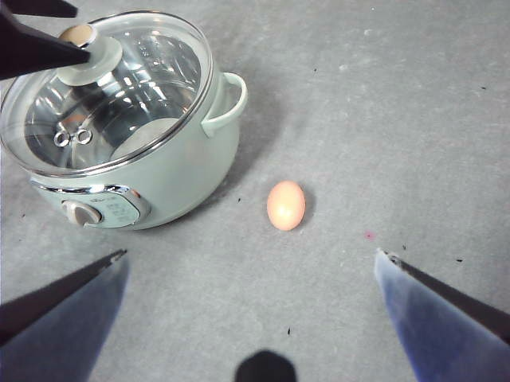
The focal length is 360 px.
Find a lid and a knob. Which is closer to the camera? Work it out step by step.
Lid: at (91, 117), depth: about 46.7 cm
Knob: at (80, 214), depth: about 36.5 cm
Compare the depths: 36.5 < 46.7
Answer: knob
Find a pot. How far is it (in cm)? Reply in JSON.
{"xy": [124, 137], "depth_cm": 48.7}
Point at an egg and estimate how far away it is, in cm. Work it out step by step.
Pixel: (285, 199)
Endpoints: (286, 181), (286, 230)
Apparent size = 230 - 181 = 49 px
Real size: about 5.6 cm
Depth = focal length * real size / apparent size = 360 * 5.6 / 49 = 41.1 cm
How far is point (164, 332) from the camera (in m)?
0.376
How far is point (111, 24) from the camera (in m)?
0.421
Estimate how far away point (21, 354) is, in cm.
7.5
